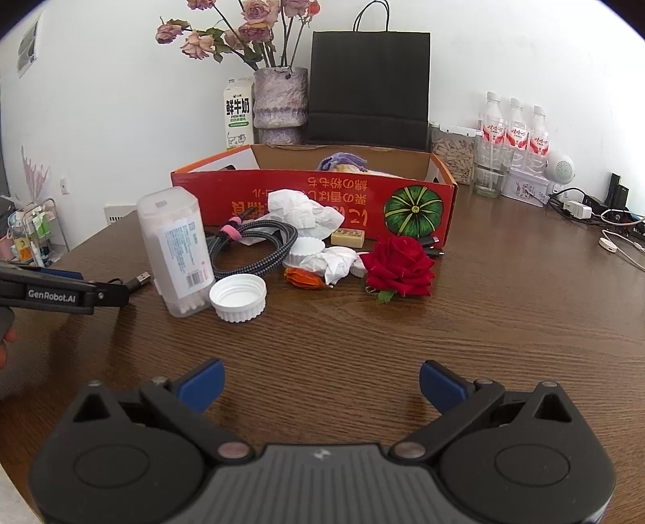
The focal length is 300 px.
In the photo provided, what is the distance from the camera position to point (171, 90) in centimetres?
69.4

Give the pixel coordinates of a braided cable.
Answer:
(254, 246)

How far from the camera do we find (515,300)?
8.84 inches

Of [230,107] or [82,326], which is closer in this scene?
[82,326]

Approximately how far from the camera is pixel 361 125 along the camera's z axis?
21.84 inches

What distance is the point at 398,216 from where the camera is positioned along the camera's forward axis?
0.286 m

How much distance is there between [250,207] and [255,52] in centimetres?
49.8

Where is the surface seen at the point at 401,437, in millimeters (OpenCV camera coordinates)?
(39, 72, 133)

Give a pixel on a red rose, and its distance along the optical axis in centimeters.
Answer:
(401,262), 21.5 centimeters

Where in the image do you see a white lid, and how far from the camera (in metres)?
[239, 297], 0.203 metres

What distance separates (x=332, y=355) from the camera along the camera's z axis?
18.0cm

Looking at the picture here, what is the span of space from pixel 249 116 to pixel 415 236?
0.558 m

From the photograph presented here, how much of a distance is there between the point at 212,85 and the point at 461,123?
2.235 ft

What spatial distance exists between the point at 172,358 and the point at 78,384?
7.7cm

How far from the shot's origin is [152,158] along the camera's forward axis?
0.848m

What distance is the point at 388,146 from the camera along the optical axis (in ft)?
1.846

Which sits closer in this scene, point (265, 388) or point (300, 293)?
point (265, 388)

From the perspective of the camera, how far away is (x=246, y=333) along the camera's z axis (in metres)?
0.195

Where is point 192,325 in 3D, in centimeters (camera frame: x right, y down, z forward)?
(-9.4, 2.5, 20.1)

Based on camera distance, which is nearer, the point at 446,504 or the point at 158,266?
the point at 446,504
